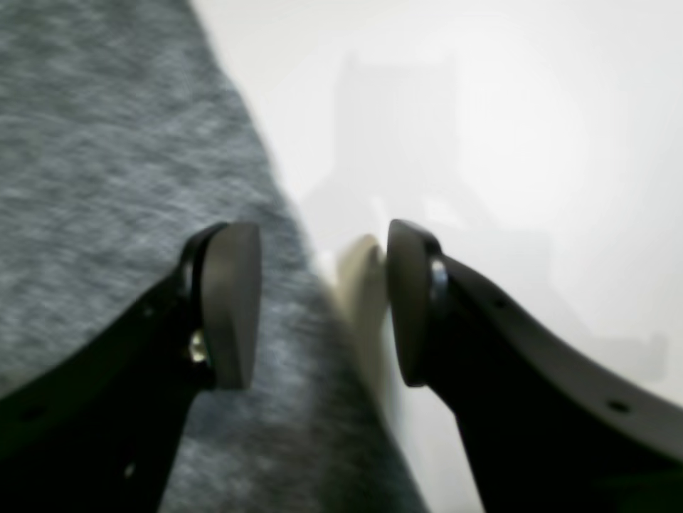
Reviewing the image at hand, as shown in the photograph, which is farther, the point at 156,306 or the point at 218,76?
the point at 218,76

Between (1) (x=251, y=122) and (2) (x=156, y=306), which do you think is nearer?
(2) (x=156, y=306)

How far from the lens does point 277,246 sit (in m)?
0.123

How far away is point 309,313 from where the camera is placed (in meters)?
0.123

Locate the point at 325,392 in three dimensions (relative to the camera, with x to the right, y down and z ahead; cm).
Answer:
(-0.5, 4.3, 12.3)

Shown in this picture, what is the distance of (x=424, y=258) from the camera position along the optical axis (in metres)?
0.084

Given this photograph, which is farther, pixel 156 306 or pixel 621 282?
pixel 621 282

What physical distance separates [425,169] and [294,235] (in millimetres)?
46

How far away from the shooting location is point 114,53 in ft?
0.404

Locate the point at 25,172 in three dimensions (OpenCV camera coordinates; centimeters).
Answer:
(-10.4, -2.8, 12.2)

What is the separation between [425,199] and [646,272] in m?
0.071

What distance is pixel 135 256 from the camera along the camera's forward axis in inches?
4.85

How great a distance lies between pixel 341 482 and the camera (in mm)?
122

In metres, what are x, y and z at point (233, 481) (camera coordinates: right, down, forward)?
(-0.035, 0.071, 0.122)

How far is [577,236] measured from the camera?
0.407ft

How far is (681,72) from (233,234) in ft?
0.473

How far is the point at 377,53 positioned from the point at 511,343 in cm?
9.7

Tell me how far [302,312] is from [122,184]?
2.83 inches

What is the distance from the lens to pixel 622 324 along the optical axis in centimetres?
12.5

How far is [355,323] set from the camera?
12.4 centimetres

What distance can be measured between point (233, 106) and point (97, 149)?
4.7cm
